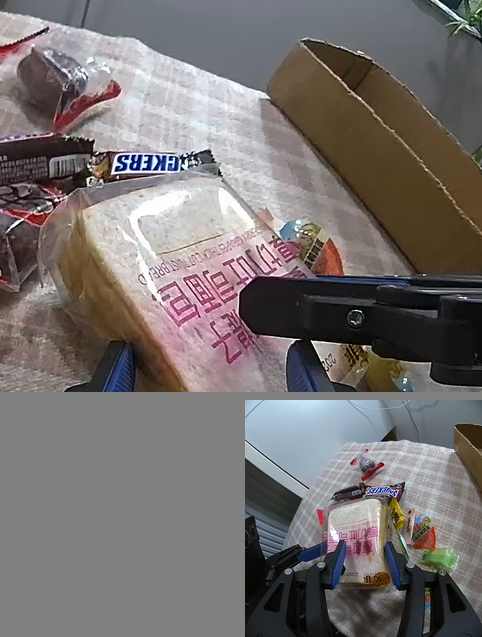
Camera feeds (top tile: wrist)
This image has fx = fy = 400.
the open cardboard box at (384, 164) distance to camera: 28.9cm
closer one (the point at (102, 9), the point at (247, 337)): the point at (247, 337)
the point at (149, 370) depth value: 11.2cm
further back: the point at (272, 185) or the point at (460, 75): the point at (460, 75)
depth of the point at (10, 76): 21.8cm
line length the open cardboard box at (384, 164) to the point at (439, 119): 69.6cm
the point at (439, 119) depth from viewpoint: 86.1cm
